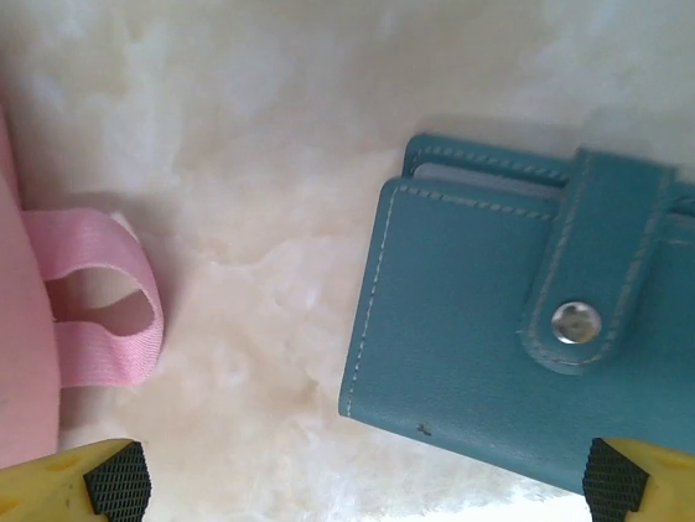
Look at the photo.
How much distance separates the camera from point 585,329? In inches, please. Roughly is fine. about 4 inches
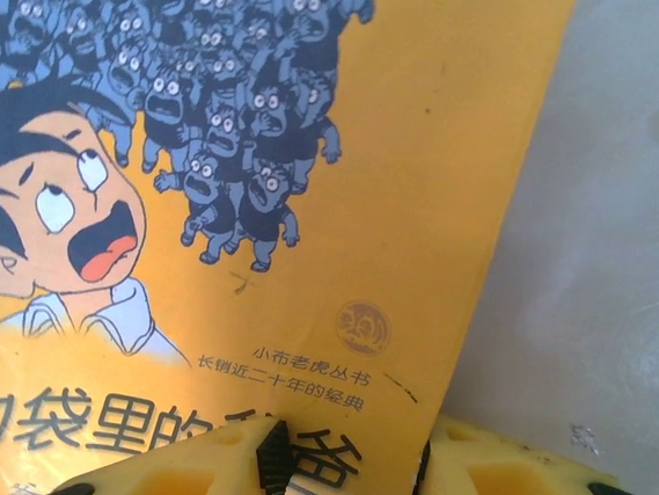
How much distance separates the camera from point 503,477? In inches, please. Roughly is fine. about 3 inches
